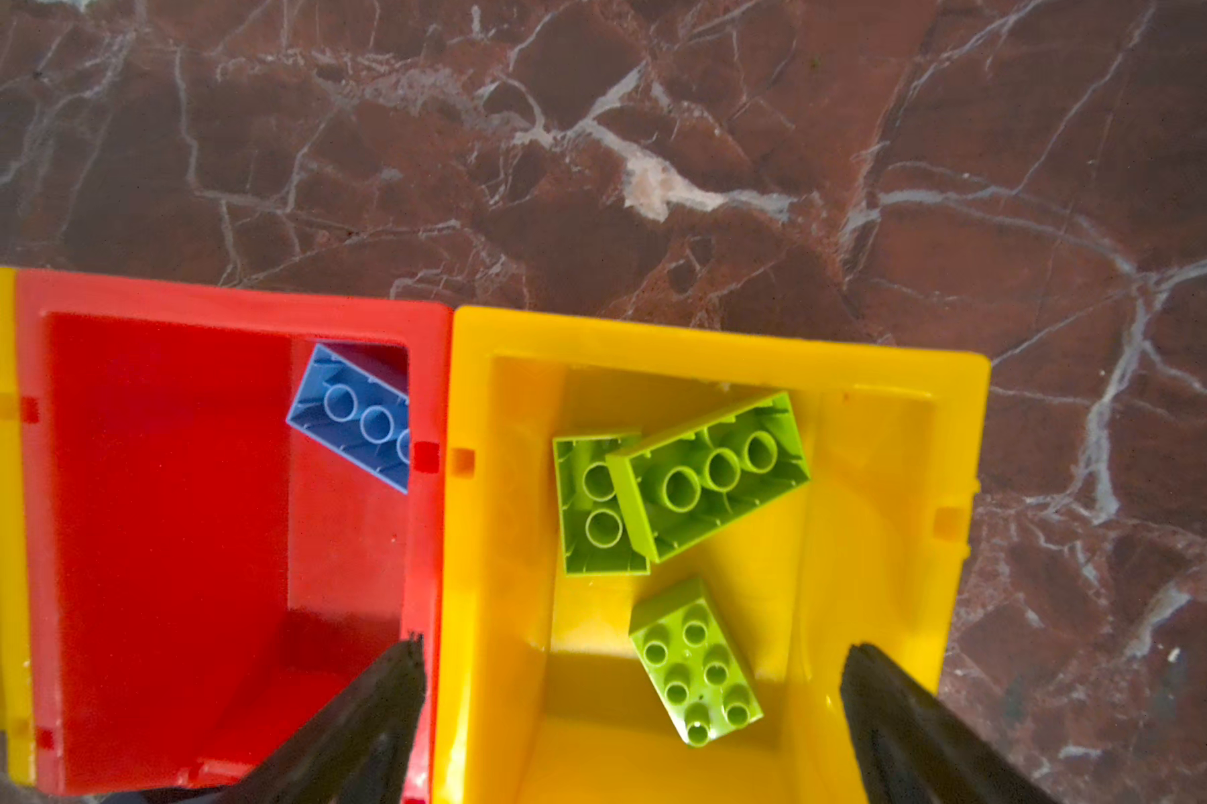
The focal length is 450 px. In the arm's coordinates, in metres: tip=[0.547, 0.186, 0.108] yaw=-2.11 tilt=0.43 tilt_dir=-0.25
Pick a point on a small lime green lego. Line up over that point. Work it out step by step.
Small lime green lego: at (695, 665)
Spot straight below the gripper: (642, 568)
Offset right in the image: about 0.017 m
Offset up in the image: about -0.044 m
Image right, in the arm's axes = (cos(yaw), sin(yaw)) = (cos(-2.11), sin(-2.11)) = (-0.513, -0.858)
Image up, in the arm's axes = (-sin(yaw), cos(yaw)) = (0.858, -0.513)
Move = offset right * image right + offset up * image up = 0.017 * (-0.513, -0.858) + (-0.044) * (0.858, -0.513) = (-0.046, 0.008) m
New position = tip + move = (0.547, 0.186) + (-0.046, 0.008) = (0.501, 0.194) m
Length of the move = sqrt((-0.046)^2 + 0.008^2) = 0.047 m
Lined up already (within 0.02 m)? 0.047 >= 0.02, so no
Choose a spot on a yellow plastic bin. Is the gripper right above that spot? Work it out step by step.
Yellow plastic bin: at (833, 571)
Spot straight below the gripper: (642, 568)
Offset right in the image: about 0.062 m
Offset up in the image: about -0.005 m
Image right, in the arm's axes = (cos(yaw), sin(yaw)) = (cos(-2.11), sin(-2.11)) = (-0.513, -0.858)
Image up, in the arm's axes = (-sin(yaw), cos(yaw)) = (0.858, -0.513)
Move = offset right * image right + offset up * image up = 0.062 * (-0.513, -0.858) + (-0.005) * (0.858, -0.513) = (-0.036, -0.051) m
New position = tip + move = (0.547, 0.186) + (-0.036, -0.051) = (0.511, 0.135) m
Length of the move = sqrt((-0.036)^2 + (-0.051)^2) = 0.062 m
Lined up (within 0.02 m)? 0.062 >= 0.02, so no
